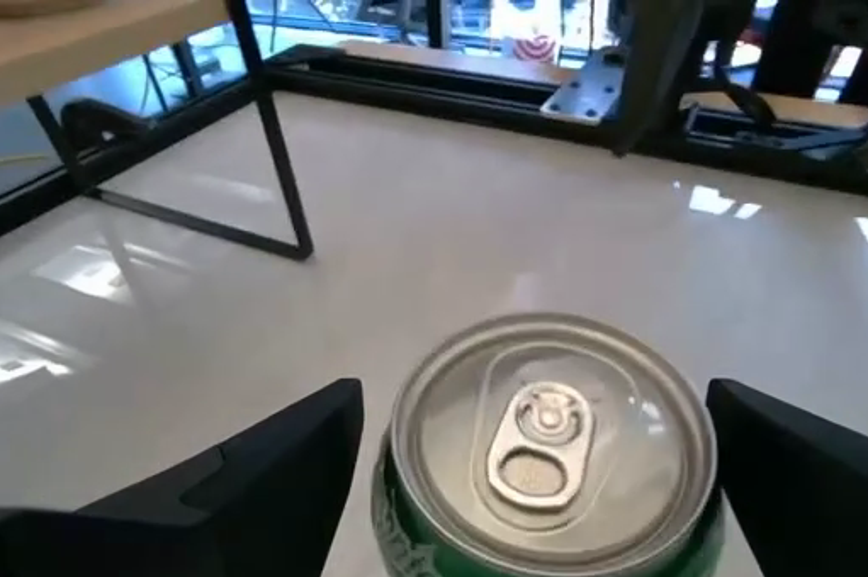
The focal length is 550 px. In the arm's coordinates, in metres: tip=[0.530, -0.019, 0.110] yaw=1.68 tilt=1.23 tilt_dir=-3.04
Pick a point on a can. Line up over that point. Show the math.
Can: at (547, 501)
Where the gripper would land: (514, 406)
Error right in the picture ≈ 0.002 m
Error up in the picture ≈ -0.029 m
Picture right, in the arm's axes = (cos(yaw), sin(yaw)) = (cos(1.68), sin(1.68)) = (-0.109, 0.994)
Picture up, in the arm's axes = (-sin(yaw), cos(yaw)) = (-0.994, -0.109)
Move = error right × picture right + error up × picture up = 0.002 × (-0.109, 0.994) + (-0.029) × (-0.994, -0.109) = (0.029, 0.005) m
Target = tip + move = (0.530, -0.019) + (0.029, 0.005) = (0.559, -0.014) m
Distance to move = √(0.029² + 0.005²) = 0.029 m
Already lined up (within 0.02 m)? 0.029 ≥ 0.02, so no
